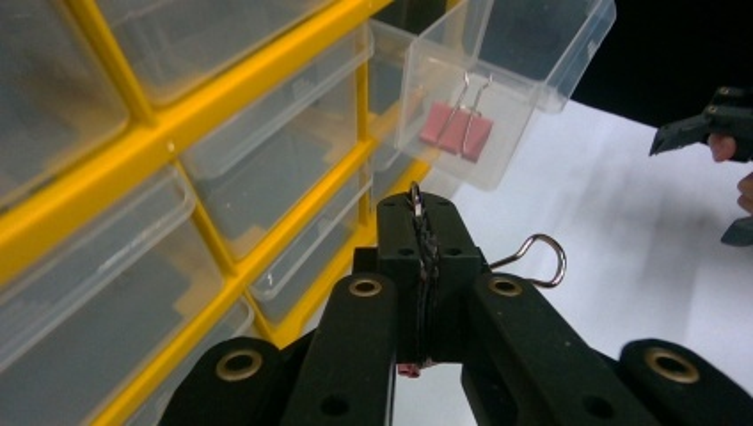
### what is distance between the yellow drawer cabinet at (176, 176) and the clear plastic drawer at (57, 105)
3.9 cm

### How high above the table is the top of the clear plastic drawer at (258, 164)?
19.6 cm

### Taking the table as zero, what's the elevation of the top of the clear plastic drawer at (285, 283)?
9.9 cm

